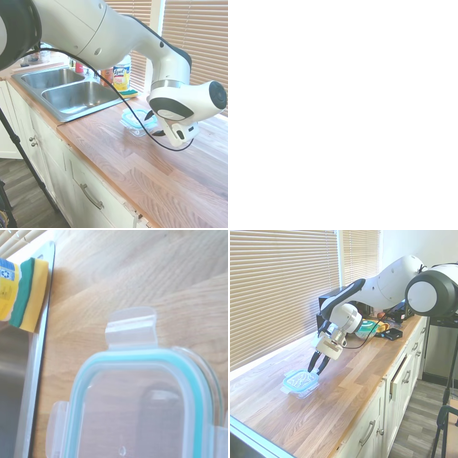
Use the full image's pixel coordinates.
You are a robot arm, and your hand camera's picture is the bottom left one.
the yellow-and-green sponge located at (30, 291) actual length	10.2 centimetres
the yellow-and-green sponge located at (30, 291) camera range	41.4 centimetres
